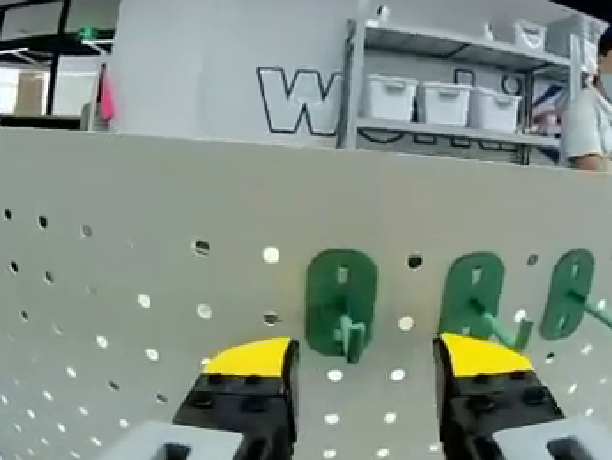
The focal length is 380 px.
Input: What's the depth to the spot at pixel x=581, y=23? Tell me briefly.
Output: Estimated at 1.74 meters.
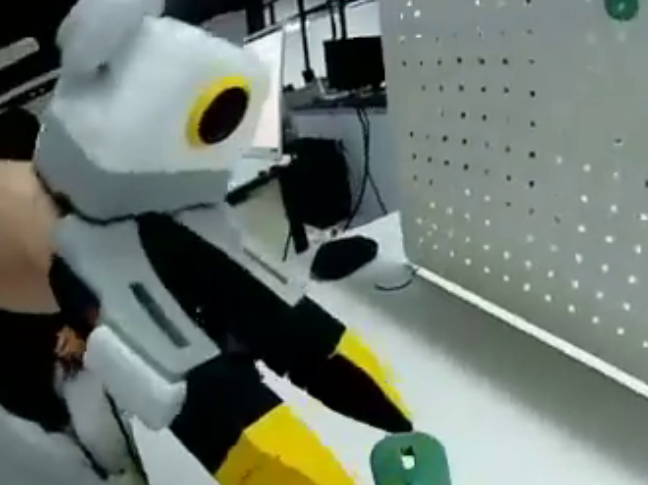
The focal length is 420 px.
Input: What's the depth to the spot at pixel x=519, y=387? Tell me briefly.
Output: Estimated at 0.31 meters.
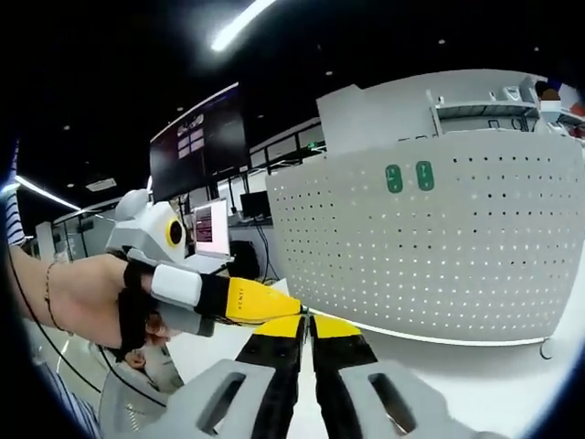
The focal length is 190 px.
Input: What's the depth to the spot at pixel x=235, y=328? Tell me briefly.
Output: Estimated at 0.45 meters.
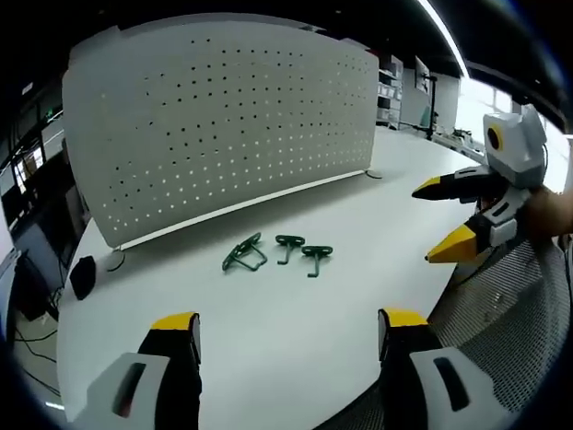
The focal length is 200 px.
Input: What's the depth to the spot at pixel x=385, y=271? Tell me briefly.
Output: Estimated at 0.25 meters.
